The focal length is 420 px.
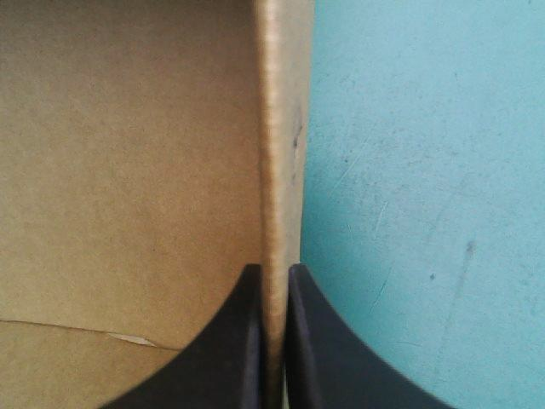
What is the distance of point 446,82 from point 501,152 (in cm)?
7.4

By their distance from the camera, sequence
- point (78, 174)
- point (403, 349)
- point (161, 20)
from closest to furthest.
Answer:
1. point (161, 20)
2. point (78, 174)
3. point (403, 349)

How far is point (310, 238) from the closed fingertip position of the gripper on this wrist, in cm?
23.8

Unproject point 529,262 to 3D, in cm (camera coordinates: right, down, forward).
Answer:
(19.8, 6.0, 32.6)

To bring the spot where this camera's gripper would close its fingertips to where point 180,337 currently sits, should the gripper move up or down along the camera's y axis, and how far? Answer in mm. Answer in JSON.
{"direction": "down", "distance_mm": 43}

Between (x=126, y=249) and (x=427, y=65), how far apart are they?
295 millimetres

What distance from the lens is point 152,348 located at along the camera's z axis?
212mm

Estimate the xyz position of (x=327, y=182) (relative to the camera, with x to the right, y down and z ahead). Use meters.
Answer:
(0.049, -0.002, 0.363)

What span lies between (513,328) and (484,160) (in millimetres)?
131

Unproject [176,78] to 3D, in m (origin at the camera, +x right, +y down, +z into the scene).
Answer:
(-0.037, -0.041, 0.165)

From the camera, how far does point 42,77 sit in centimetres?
17.7

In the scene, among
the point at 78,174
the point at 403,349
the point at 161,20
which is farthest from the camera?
the point at 403,349

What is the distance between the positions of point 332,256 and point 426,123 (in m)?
0.14

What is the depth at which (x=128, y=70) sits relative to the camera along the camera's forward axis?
0.17m

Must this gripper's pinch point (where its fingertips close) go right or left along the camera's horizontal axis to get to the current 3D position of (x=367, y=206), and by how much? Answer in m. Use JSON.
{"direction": "right", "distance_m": 0.079}

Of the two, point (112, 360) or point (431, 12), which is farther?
point (431, 12)

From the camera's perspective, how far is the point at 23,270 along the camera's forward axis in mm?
213

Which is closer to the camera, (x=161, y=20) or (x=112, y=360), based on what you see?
(x=161, y=20)

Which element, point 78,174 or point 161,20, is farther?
point 78,174

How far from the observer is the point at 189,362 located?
0.07m

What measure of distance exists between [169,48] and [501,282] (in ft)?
0.99

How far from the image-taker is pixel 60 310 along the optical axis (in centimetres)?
21.5

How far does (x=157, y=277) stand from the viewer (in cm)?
19.8

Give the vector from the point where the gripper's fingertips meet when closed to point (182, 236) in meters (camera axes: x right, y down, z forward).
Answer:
(-0.041, -0.009, 0.066)

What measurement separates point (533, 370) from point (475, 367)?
4.1 centimetres

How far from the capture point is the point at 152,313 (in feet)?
0.67

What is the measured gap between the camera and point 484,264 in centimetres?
33.1
